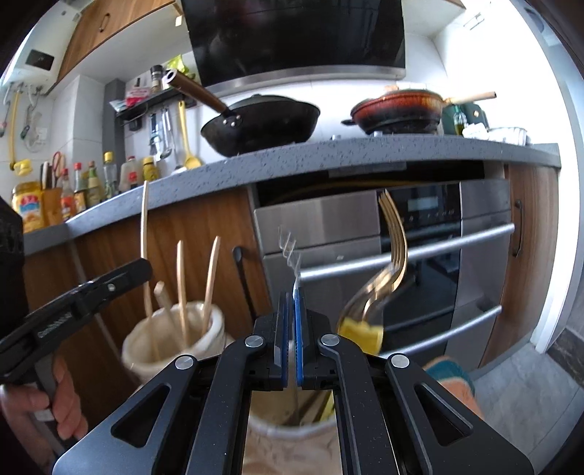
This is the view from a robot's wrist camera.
farthest of the spot at pixel (455, 170) and the spot at pixel (291, 158):
the spot at pixel (455, 170)
the spot at pixel (130, 93) vs the spot at pixel (251, 249) closest:
the spot at pixel (251, 249)
the spot at pixel (357, 336) camera depth:
11.1 centimeters
the spot at pixel (254, 197) depth estimate:
35.4 centimeters
line length the spot at pixel (357, 336) to the spot at pixel (174, 222):
34.5 centimeters
the spot at pixel (174, 222) range from camera:
34.8 centimeters
real distance the spot at pixel (254, 197) to the spot at pixel (130, 93):
96.1 centimeters
